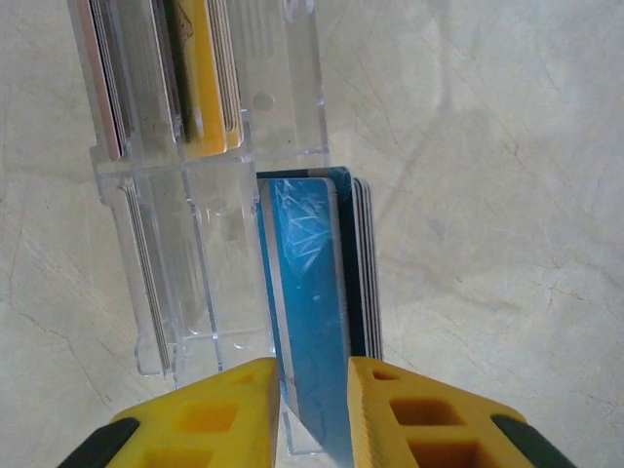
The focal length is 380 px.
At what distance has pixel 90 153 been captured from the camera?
0.196 metres

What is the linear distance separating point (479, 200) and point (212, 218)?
0.148 metres

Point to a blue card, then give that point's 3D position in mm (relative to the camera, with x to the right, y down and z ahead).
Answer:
[312,292], at (1, 16, 106)

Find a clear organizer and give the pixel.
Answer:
[167,194]

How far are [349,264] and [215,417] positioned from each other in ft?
0.151

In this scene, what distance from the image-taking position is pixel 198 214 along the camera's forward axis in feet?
0.668

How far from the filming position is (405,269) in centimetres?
22.0

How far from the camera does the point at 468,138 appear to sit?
207 millimetres

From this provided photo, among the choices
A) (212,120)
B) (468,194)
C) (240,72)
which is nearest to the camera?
(212,120)

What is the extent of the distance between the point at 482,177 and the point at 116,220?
0.201 meters

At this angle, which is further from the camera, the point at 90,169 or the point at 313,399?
the point at 90,169

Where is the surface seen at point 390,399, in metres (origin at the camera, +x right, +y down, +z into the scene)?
(0.015, 0.030, 0.070)

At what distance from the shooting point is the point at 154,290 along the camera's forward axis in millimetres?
213

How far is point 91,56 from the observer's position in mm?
187

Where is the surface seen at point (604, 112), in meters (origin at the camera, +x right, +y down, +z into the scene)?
(0.164, -0.068, 0.210)

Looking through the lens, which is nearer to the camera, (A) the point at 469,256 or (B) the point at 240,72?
(B) the point at 240,72

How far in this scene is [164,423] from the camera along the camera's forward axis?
63 millimetres

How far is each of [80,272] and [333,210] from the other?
0.175 metres

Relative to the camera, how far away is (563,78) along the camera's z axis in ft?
0.670
